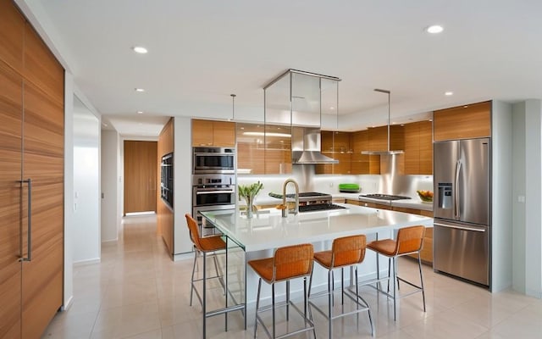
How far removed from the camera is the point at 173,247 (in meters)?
4.76

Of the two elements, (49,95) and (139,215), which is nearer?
(49,95)

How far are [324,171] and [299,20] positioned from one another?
4.52m

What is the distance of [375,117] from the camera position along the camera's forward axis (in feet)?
16.6

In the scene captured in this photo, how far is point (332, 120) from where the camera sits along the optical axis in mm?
5785

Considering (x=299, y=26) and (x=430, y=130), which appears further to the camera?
(x=430, y=130)

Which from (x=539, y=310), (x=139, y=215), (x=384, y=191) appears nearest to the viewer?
(x=539, y=310)

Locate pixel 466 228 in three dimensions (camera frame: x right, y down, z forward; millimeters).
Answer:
(2686, 810, 3955)

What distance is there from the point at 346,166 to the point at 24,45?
221 inches

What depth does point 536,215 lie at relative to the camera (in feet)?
11.9

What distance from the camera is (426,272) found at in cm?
431

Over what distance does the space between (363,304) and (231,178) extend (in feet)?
9.31

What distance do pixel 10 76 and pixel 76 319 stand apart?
2.36m

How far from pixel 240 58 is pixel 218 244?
73.6 inches

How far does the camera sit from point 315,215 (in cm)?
346

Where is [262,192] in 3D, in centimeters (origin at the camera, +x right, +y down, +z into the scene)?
(-18, 48, 590)

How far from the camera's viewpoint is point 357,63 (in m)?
2.78

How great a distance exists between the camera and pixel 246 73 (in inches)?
120

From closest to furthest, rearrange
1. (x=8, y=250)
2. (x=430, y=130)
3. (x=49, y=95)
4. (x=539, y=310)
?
(x=8, y=250) → (x=49, y=95) → (x=539, y=310) → (x=430, y=130)

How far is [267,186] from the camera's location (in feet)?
19.6

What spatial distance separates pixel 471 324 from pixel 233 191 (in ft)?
11.9

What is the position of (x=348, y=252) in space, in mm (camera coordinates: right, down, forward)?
(695, 748, 2578)
